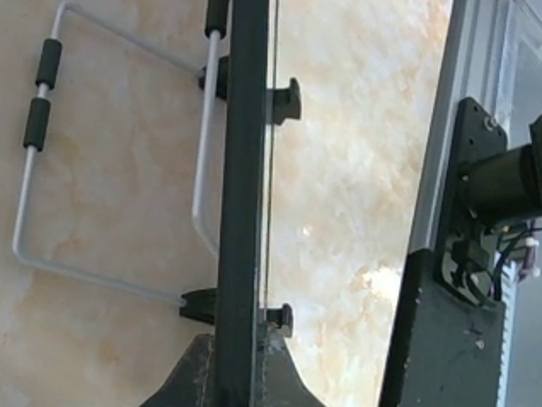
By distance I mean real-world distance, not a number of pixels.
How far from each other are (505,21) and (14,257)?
0.626m

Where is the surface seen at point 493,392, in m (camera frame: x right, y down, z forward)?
(0.186, 0.159, 0.558)

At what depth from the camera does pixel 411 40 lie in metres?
0.627

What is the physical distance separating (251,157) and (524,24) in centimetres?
77.2

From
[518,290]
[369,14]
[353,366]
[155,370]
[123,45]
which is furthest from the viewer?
[518,290]

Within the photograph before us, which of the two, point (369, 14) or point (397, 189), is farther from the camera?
point (369, 14)

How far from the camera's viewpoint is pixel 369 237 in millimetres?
512

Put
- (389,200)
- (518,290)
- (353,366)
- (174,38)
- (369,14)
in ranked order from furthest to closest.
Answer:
(518,290) → (369,14) → (389,200) → (353,366) → (174,38)

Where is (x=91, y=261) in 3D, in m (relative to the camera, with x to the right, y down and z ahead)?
(-0.095, 0.031, 0.346)

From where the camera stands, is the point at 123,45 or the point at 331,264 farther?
the point at 331,264

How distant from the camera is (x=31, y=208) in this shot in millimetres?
331

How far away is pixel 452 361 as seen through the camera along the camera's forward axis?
0.533 meters

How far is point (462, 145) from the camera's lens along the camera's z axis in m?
0.617

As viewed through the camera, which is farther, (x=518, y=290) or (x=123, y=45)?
(x=518, y=290)

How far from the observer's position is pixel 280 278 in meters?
0.436

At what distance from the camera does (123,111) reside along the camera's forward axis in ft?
1.270

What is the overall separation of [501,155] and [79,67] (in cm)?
36.5

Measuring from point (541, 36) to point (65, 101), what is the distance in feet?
2.092

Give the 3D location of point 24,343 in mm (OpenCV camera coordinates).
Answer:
(-119, 67, 309)

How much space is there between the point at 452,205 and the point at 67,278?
35.9 centimetres

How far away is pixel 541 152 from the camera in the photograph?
529 mm

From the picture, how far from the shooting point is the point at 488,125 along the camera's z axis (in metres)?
0.657

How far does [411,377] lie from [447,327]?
0.206 feet
